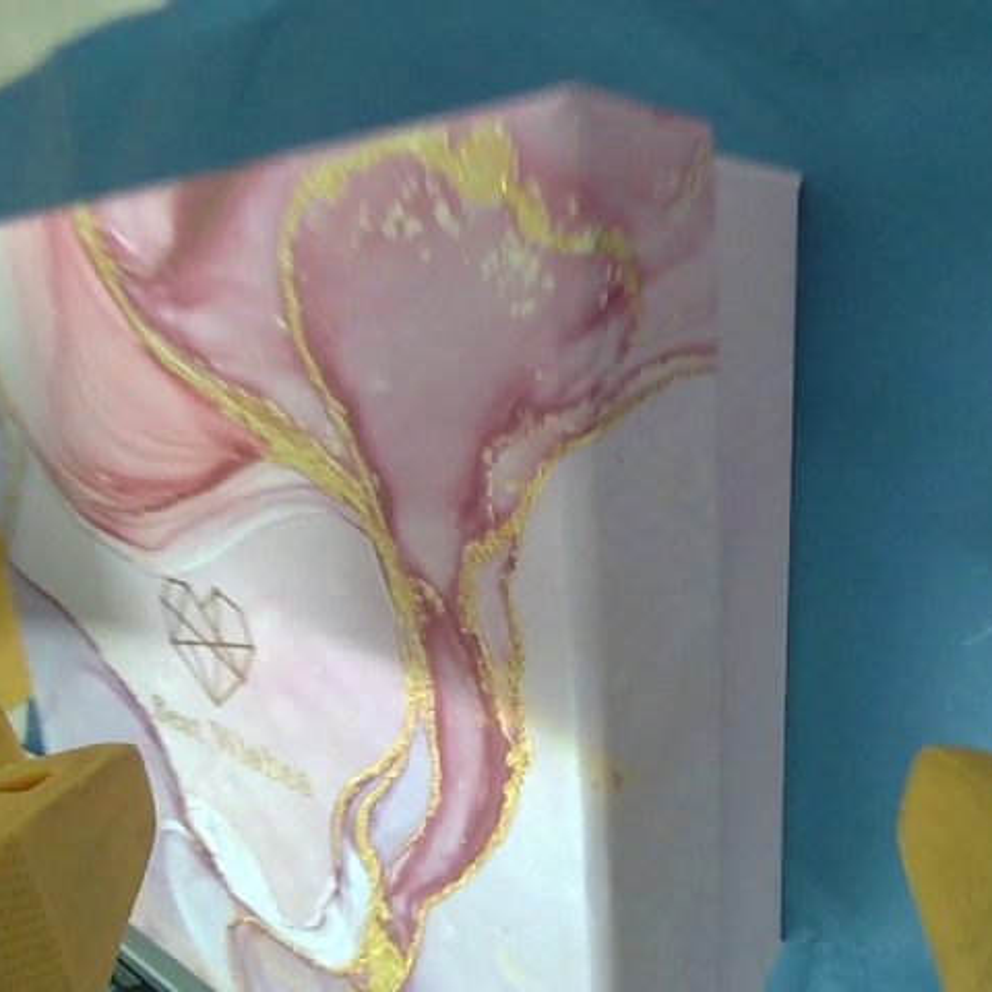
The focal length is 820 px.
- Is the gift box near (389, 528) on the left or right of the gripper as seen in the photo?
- left
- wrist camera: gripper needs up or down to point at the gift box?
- up
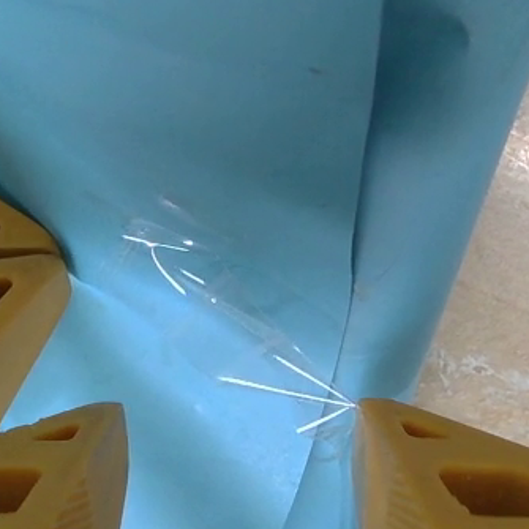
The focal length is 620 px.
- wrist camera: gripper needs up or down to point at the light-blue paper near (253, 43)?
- up
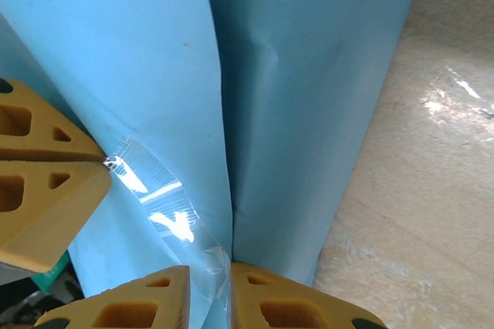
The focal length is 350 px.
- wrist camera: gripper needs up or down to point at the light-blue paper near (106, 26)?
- up
